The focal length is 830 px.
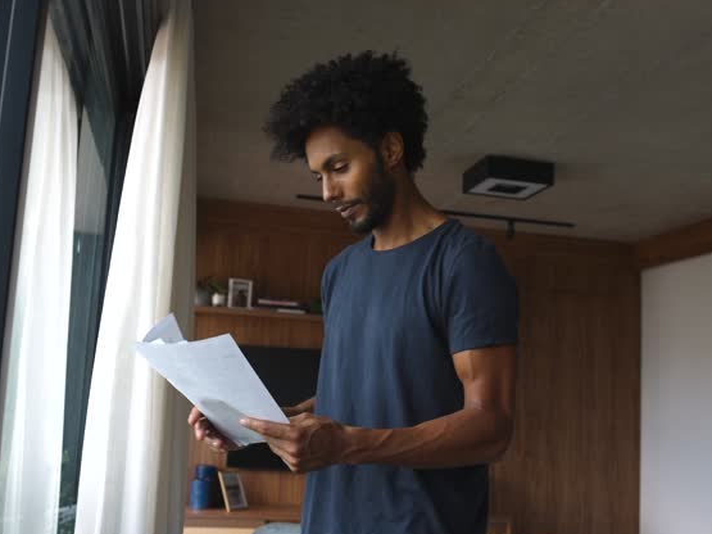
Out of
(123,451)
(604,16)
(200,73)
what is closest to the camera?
(123,451)

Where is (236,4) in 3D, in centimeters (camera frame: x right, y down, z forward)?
(-40, -88, 278)

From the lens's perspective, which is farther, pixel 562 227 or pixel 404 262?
pixel 562 227

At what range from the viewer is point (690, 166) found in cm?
432

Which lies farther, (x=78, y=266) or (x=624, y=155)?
(x=624, y=155)

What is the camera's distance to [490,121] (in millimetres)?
3786

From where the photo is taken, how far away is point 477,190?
180 inches

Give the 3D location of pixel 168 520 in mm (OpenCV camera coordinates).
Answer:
(-532, 720, 2362)

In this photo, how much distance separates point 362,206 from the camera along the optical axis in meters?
1.37

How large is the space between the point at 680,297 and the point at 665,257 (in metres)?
0.32

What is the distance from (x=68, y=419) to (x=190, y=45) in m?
1.10

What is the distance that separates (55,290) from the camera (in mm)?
1813

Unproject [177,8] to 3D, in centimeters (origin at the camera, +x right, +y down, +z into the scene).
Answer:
(-50, -73, 234)

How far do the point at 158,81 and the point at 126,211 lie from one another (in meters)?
0.39

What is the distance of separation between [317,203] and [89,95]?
129 inches

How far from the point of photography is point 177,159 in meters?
2.30

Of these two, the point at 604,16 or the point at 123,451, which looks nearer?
the point at 123,451

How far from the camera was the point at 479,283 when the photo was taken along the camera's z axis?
1190 millimetres

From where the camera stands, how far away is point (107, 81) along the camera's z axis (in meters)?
2.67

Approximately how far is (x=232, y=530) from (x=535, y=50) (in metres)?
3.41

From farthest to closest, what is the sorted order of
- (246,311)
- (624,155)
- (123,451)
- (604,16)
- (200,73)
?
(246,311) > (624,155) > (200,73) > (604,16) > (123,451)

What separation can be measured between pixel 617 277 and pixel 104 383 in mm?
5059

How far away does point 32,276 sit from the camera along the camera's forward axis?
64.4 inches
